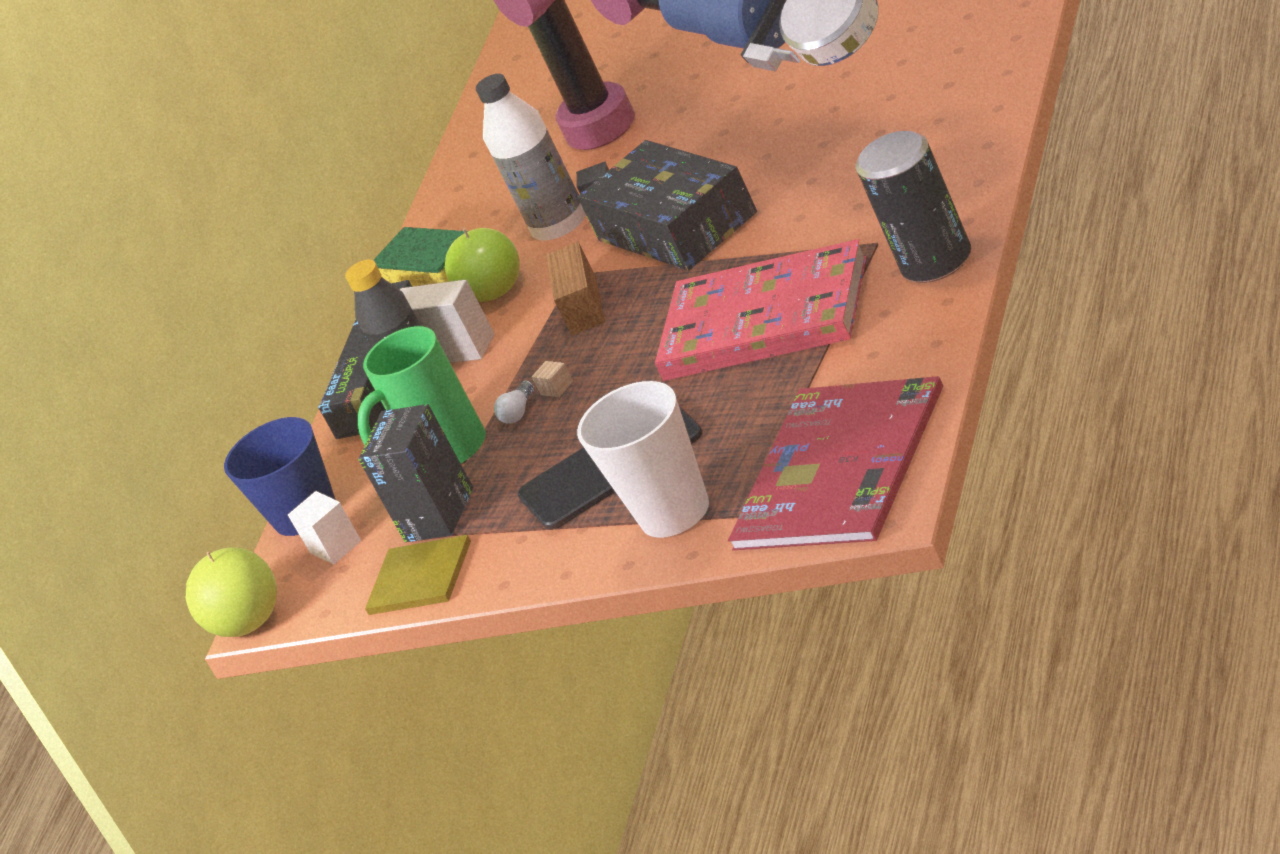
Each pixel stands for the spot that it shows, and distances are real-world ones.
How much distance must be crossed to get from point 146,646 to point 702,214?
0.659 m

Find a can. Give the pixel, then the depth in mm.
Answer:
(913, 206), 3097 mm

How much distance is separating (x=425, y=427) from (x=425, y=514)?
0.075 meters

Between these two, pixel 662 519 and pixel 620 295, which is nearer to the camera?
pixel 662 519

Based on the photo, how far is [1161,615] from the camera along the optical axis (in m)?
4.179

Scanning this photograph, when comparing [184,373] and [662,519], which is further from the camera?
[184,373]

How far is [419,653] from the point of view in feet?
12.682

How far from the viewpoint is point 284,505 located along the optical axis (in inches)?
125.92

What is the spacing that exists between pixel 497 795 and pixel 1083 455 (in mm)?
939

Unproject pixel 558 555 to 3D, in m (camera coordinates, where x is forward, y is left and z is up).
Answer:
(3.044, 0.069, -0.108)

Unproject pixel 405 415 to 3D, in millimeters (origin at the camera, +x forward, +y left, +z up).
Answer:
(3116, 202, 10)

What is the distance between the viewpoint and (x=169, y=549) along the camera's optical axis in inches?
135.63

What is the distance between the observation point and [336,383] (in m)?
3.325

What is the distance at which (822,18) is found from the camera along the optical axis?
10.352 ft

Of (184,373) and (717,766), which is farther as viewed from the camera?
(717,766)

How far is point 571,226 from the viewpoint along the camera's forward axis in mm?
3455

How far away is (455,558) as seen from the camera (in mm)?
3086

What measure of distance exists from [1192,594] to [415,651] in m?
0.940
